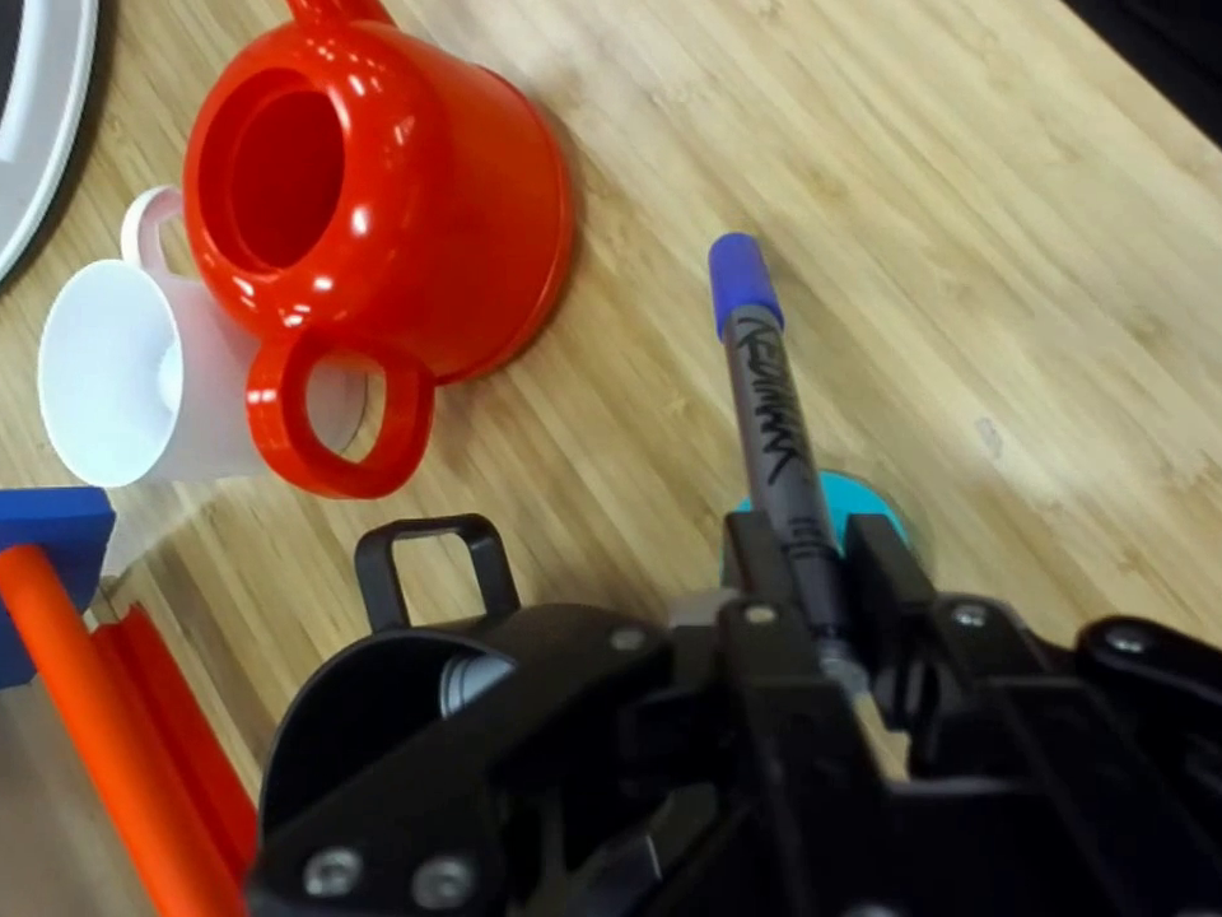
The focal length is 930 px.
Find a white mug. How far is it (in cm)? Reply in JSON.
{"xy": [147, 354], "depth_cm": 32.8}
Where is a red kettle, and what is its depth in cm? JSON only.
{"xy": [378, 214], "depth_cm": 24.3}
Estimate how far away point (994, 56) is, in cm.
25.6
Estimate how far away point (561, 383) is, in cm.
31.7
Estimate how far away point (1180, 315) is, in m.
0.237
